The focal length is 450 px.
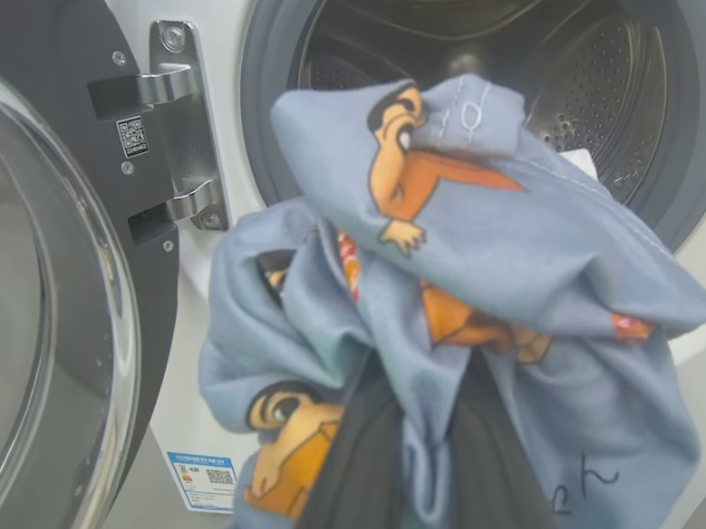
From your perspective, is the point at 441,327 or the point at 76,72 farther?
the point at 76,72

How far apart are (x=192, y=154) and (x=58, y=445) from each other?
17.9 cm

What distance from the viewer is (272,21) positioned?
0.262 m

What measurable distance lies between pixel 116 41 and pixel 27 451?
0.667 feet

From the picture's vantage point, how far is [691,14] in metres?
0.215

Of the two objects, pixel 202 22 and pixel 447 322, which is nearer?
pixel 447 322

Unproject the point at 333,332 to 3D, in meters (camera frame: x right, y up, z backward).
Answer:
(-0.003, -0.012, -0.086)

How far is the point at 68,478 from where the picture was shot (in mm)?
222

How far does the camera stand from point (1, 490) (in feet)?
0.795

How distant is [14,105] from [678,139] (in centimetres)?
34.9

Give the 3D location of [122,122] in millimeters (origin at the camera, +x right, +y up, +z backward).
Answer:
(-120, 75, -251)

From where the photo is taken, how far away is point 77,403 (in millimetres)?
223

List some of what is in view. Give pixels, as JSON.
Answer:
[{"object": "steel drum", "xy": [511, 37]}]

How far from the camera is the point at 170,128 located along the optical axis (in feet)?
0.964

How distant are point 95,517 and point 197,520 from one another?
40.7 centimetres

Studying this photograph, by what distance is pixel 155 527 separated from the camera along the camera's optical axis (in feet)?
1.882

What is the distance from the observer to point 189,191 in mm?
317

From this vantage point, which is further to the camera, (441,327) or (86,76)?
(86,76)
